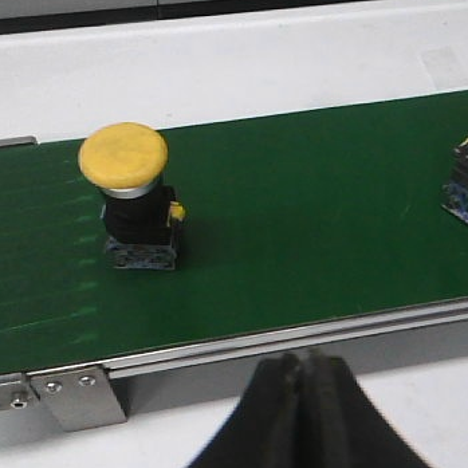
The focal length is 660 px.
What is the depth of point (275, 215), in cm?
36.5
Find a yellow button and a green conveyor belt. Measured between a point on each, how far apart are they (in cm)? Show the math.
Yellow button: at (125, 156), depth ≈ 28.6 cm
Green conveyor belt: at (318, 223), depth ≈ 36.2 cm
Difference across the image ≈ 9.0 cm
Depth difference = 36.2 − 28.6 = 7.6 cm
Total distance = √(difference across the image² + depth difference²) = √(9.0² + 7.6²) = 11.8 cm
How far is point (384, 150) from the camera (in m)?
0.394
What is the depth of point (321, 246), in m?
0.353
